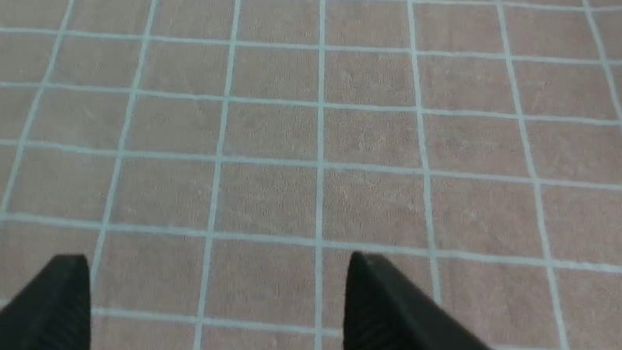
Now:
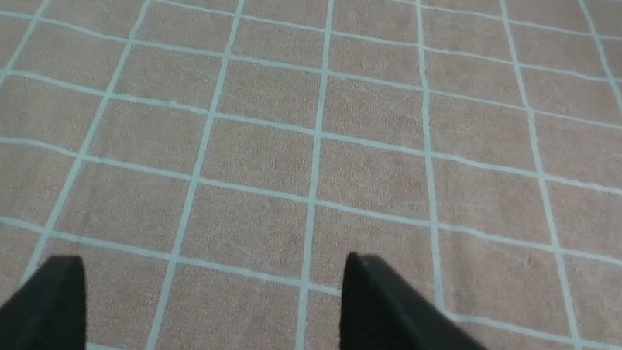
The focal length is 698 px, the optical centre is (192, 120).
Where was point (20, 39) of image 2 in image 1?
[9, 173]
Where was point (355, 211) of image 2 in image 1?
hidden
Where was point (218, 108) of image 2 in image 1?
[215, 230]
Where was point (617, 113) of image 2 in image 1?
out of view
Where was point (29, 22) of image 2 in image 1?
[15, 149]
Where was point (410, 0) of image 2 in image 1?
[405, 48]
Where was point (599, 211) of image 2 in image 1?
[609, 302]
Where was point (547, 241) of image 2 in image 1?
out of view
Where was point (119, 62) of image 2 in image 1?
[111, 185]
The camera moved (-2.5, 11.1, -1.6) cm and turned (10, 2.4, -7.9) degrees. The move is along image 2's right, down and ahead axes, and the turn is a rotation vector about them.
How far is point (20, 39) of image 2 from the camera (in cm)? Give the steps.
Same point in image 1: (9, 173)
Lens distortion: small
With the camera's turn undone = (9, 173) rotated by (-10, -2.4, 7.9) degrees = (-42, 270)
Disparity in y = 270 − 39 = 231 px
Pixels from centre = 270 − 120 = 150 px
Depth = (focal length × move down − pixels from centre × move ahead) / disparity = (698 × 11.1 − 150 × (-1.6)) / 231 = (7747.8 − (-240)) / 231 = 7987.8 / 231 = 34.6 cm
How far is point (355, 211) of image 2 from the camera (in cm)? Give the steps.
Same point in image 1: hidden, so can't triangulate
Depth by eye ≈ 28.6 cm
